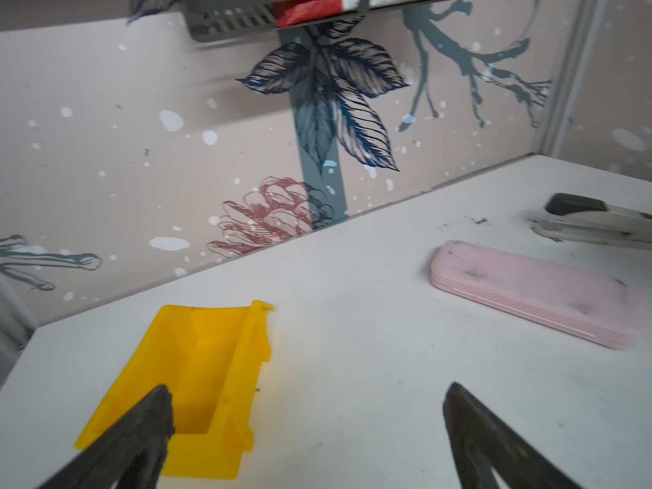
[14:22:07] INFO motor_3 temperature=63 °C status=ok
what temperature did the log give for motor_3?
the log gave 63 °c for motor_3.

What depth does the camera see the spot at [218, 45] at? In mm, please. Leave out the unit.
401

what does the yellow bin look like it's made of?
it looks like it's made of plastic.

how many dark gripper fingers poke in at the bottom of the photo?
two

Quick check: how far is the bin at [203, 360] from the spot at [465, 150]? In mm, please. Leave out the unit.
697

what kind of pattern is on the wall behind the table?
flowers and leaves with pale spots

